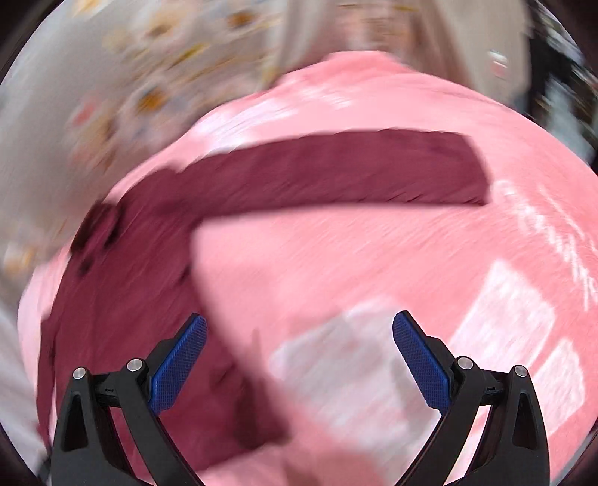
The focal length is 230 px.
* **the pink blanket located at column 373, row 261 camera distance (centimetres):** 17.4
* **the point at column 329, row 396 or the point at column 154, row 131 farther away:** point at column 154, row 131
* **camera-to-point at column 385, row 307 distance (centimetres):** 15.3
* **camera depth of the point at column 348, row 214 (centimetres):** 20.6
